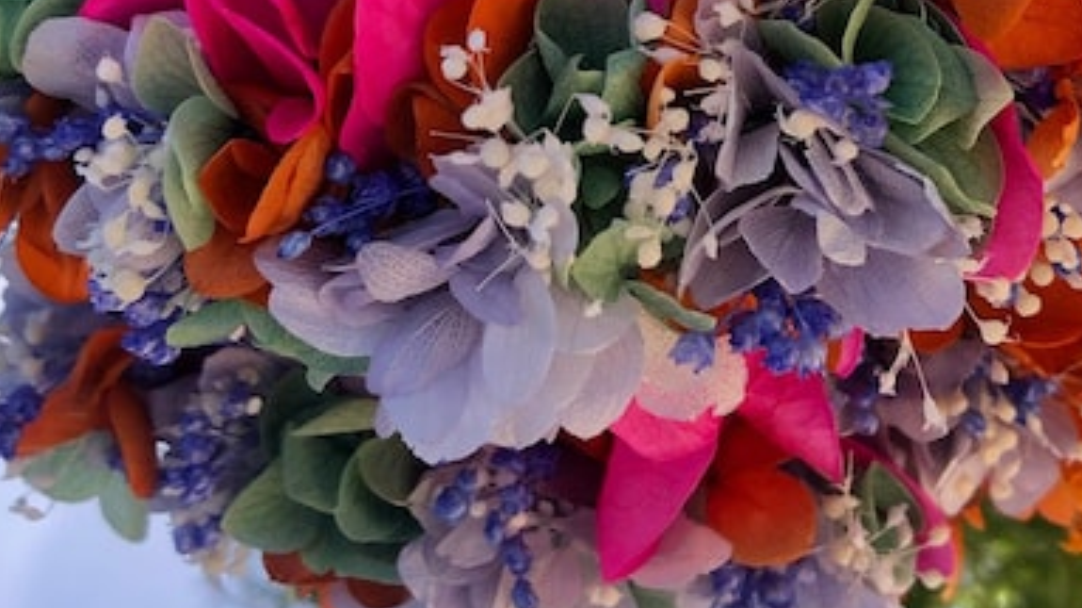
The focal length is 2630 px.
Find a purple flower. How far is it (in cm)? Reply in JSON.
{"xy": [470, 312], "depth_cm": 24.0}
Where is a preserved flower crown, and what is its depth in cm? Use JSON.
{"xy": [679, 154], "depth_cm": 24.0}
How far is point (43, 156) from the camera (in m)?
0.251
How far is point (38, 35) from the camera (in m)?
0.250
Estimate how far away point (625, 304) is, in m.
0.242
